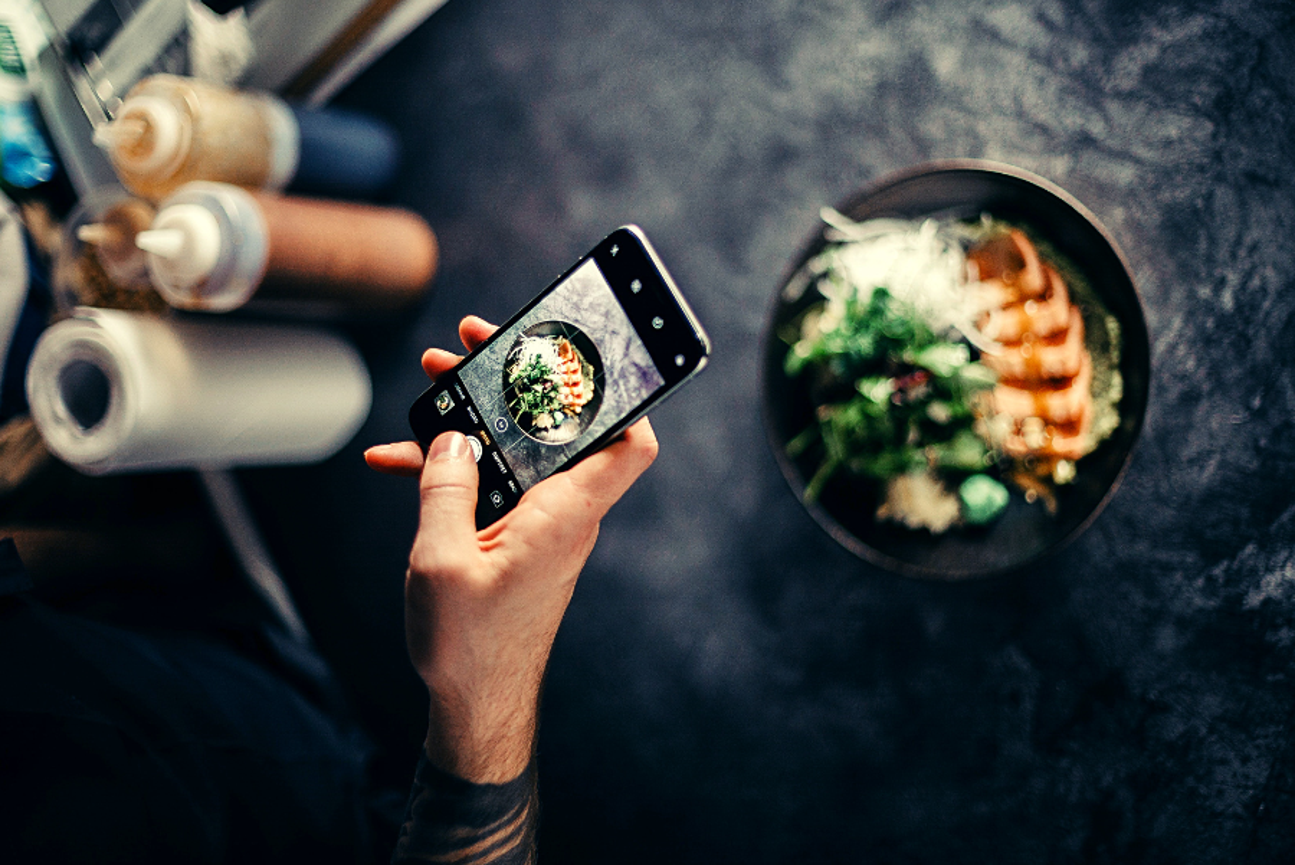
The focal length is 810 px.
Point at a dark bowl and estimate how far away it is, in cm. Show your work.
Position in the image: (1018, 517)
Edge pixels: (925, 577), (1018, 169)
Span in pixels = √((1018 - 925)² + (577 - 169)²) = 418 px
True span ≈ 24.7 cm
Distance = focal length · true span / span in pixels = 810 · 24.7 / 418 = 47.9 cm
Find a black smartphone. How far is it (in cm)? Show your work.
Position in the image: (567, 370)
Edge pixels: (423, 448), (674, 281)
Span in pixels = √((674 - 423)² + (448 - 281)²) = 301 px
True span ≈ 14.2 cm
Distance = focal length · true span / span in pixels = 810 · 14.2 / 301 = 38.2 cm
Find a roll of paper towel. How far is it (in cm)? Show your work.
Position in the image: (192, 392)
Edge pixels: (28, 389), (370, 397)
Span in pixels = √((370 - 28)² + (397 - 389)²) = 342 px
True span ≈ 19.6 cm
Distance = focal length · true span / span in pixels = 810 · 19.6 / 342 = 46.4 cm
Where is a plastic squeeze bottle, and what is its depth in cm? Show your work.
Position in the image: (242, 141)
Edge pixels: (95, 130), (397, 156)
Span in pixels = √((397 - 95)² + (156 - 130)²) = 303 px
True span ≈ 17.9 cm
Distance = focal length · true span / span in pixels = 810 · 17.9 / 303 = 47.9 cm
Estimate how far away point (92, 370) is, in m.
0.44
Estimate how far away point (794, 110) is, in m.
0.55
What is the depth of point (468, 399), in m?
0.41
